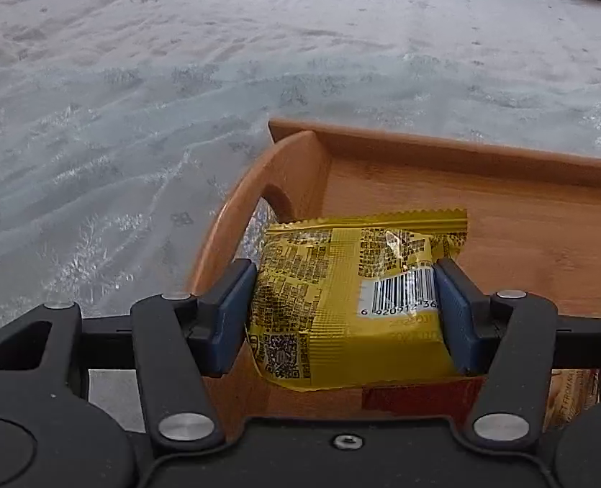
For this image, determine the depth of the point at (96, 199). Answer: Maybe 10.9 inches.
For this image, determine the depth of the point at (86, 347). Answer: Maybe 3.9 inches.
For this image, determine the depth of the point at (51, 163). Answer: Maybe 11.6 inches.
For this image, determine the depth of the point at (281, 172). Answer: Maybe 10.6 inches.
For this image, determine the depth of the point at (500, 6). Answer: Maybe 29.7 inches.
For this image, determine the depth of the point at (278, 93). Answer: Maybe 15.0 inches.
